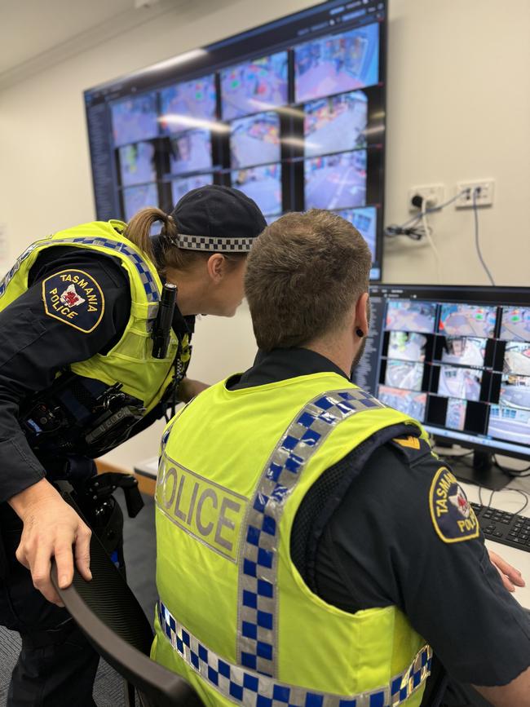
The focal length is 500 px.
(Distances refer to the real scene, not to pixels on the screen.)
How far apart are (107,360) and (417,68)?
1492 mm

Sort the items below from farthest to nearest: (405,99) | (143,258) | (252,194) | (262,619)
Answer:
1. (252,194)
2. (405,99)
3. (143,258)
4. (262,619)

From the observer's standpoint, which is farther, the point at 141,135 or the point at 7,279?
the point at 141,135

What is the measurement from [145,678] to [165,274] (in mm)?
930

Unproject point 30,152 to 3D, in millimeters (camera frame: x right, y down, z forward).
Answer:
(-1517, -1298, 3232)

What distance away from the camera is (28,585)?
108 cm

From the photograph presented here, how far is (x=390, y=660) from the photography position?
645mm

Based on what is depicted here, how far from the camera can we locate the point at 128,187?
269 centimetres

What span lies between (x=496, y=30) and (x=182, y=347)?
4.65 feet

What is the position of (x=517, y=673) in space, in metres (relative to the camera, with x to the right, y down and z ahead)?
(0.32, 0.40, 0.63)

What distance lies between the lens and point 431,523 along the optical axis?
2.02 ft

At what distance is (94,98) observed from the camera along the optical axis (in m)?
2.73

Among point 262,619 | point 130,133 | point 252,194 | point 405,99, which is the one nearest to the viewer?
point 262,619

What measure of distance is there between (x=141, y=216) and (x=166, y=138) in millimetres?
1473

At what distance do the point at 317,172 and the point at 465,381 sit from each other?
106 cm

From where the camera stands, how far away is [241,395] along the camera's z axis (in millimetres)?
772

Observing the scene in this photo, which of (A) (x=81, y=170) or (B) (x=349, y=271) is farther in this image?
(A) (x=81, y=170)

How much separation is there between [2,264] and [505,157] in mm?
3321

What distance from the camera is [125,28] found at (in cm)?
260

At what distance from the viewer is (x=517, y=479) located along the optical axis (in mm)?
1470

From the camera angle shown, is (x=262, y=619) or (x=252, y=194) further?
(x=252, y=194)

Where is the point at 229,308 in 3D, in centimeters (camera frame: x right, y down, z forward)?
(-10, -12, 136)

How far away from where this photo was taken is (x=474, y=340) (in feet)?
4.60
